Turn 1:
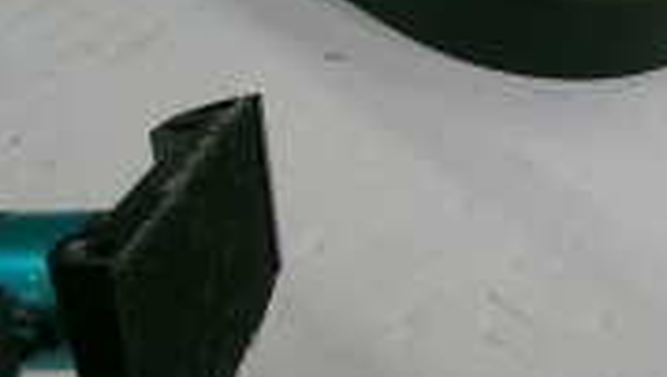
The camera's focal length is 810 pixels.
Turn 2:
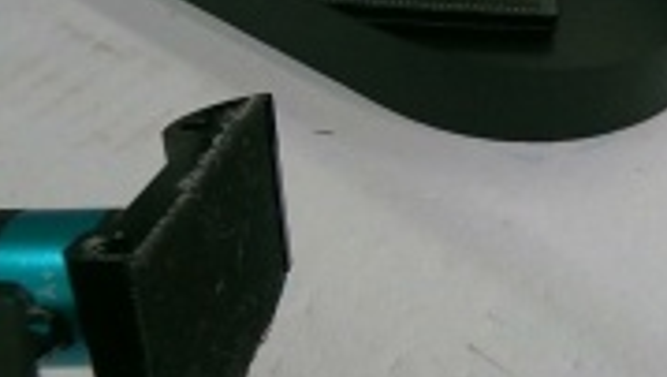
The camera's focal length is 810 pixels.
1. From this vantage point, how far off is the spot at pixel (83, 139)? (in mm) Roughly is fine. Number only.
264
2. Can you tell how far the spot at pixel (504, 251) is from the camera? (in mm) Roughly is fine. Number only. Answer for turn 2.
221
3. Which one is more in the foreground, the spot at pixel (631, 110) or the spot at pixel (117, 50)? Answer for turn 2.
spot at pixel (631, 110)
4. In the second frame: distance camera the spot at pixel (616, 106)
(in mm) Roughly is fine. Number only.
242
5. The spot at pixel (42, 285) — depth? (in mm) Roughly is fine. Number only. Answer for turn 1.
87
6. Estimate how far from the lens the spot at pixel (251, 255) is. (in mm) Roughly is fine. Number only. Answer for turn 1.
107
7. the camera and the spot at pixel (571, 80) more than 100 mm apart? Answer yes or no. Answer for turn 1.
Yes.
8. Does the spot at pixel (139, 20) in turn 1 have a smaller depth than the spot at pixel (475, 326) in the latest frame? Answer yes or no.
No.
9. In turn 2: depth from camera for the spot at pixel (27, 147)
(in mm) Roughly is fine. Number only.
263
